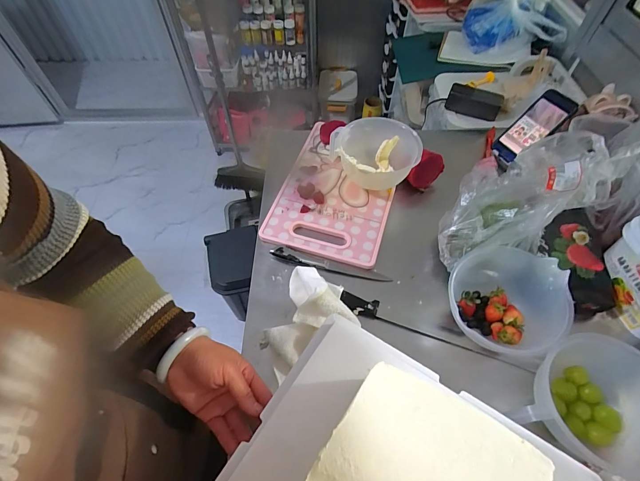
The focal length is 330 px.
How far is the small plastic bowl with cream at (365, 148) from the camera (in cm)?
67.7
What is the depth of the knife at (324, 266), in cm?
59.6
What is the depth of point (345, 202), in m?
0.684
